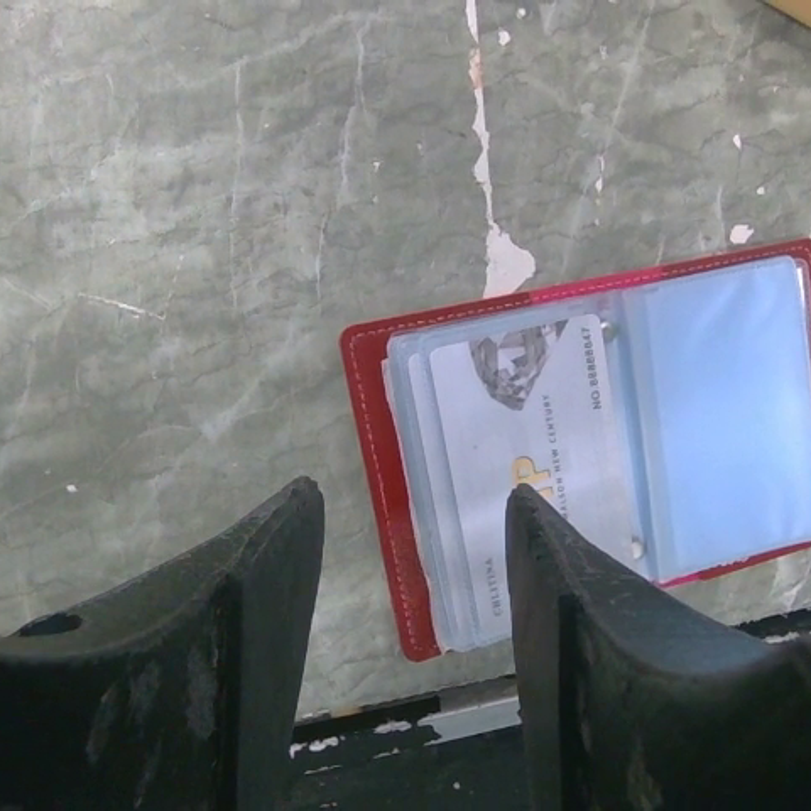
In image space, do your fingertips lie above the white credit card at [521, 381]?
No.

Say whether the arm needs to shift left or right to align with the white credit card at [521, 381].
Looks like right.

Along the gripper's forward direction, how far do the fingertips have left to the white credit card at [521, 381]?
The white credit card at [521, 381]: 57 millimeters.

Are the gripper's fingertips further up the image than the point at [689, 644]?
Yes.

